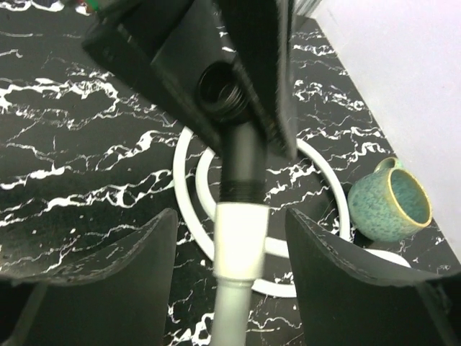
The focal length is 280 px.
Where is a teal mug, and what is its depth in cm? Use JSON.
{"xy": [387, 202], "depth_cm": 38.3}
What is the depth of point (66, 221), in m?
0.264
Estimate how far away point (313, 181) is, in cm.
44.8
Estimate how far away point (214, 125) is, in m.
0.121
